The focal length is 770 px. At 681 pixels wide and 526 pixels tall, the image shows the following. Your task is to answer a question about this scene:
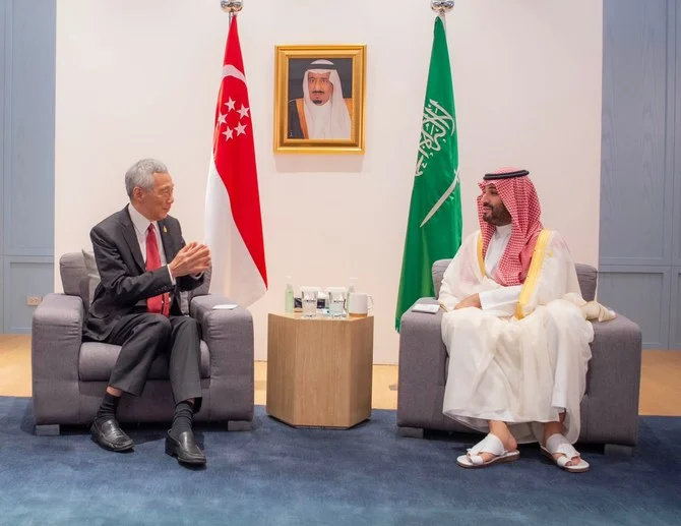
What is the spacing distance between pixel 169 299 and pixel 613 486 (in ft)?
6.39

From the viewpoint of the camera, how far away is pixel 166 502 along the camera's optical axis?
94.0 inches

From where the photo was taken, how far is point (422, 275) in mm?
4375

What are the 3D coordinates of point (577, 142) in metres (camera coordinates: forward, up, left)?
(4.80, 0.74, -1.47)

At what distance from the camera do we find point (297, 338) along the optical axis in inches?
131

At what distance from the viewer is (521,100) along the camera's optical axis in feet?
15.8

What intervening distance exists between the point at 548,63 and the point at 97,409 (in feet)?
11.0

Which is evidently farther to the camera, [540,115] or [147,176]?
[540,115]

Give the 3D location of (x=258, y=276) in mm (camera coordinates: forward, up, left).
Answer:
(4355, -74, 460)

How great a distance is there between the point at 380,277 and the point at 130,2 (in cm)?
232

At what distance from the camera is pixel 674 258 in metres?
5.79

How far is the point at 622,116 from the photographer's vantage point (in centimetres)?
579

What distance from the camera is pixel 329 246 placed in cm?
489

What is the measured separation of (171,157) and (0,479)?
106 inches

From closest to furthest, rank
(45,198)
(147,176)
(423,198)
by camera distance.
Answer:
(147,176) → (423,198) → (45,198)

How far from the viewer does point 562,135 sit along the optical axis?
15.8 feet

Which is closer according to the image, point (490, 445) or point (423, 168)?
point (490, 445)

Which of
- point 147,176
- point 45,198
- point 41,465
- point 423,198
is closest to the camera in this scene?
point 41,465

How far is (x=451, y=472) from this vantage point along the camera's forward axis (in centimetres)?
279

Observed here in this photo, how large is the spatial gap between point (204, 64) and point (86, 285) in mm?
1837

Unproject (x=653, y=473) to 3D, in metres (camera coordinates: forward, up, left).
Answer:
(2.82, -0.77, -1.14)

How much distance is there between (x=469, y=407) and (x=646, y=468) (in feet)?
2.25

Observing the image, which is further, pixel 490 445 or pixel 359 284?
pixel 359 284
